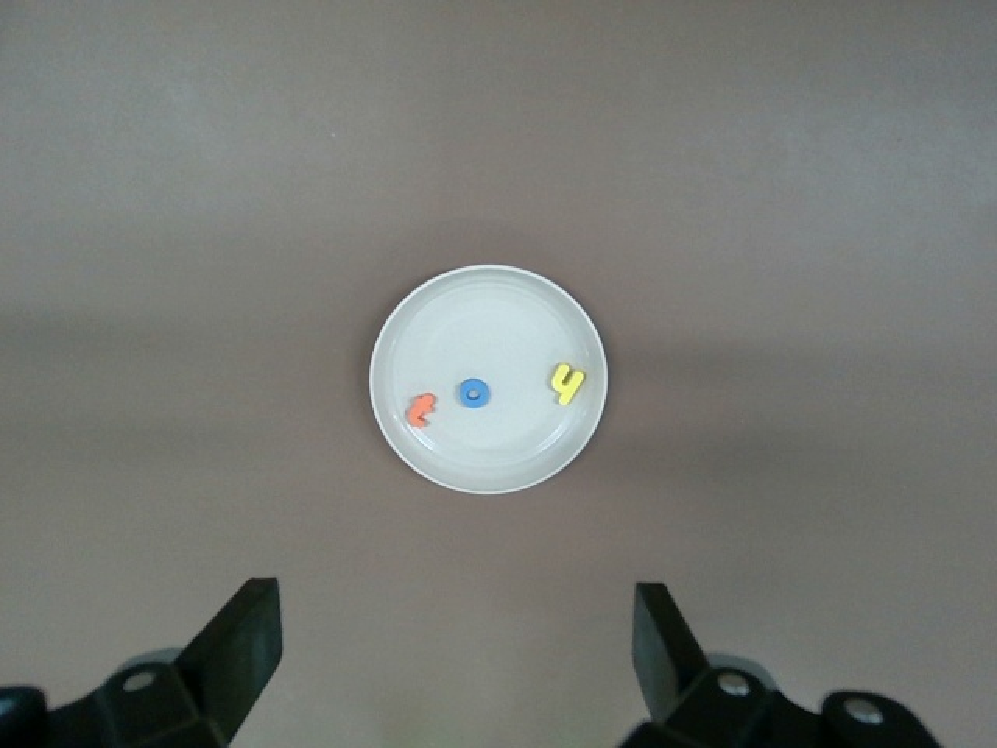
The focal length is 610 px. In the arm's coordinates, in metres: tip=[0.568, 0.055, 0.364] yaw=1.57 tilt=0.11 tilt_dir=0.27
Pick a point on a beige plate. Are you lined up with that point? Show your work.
Beige plate: at (485, 312)
Going straight down, the gripper lands at: (472, 352)
Error right in the image ≈ 0.012 m
Error up in the image ≈ 0.034 m
Image right, in the arm's axes = (cos(yaw), sin(yaw)) = (cos(1.57), sin(1.57)) = (0.001, 1.000)
Image up, in the arm's axes = (-sin(yaw), cos(yaw)) = (-1.000, 0.001)
Move = error right × image right + error up × image up = 0.012 × (0.001, 1.000) + 0.034 × (-1.000, 0.001) = (-0.034, 0.012) m
Goal = tip + move = (0.568, 0.055) + (-0.034, 0.012) = (0.534, 0.067) m
Distance to move = √((-0.034)² + 0.012²) = 0.036 m
Lined up (within 0.02 m)? 0.036 ≥ 0.02, so no
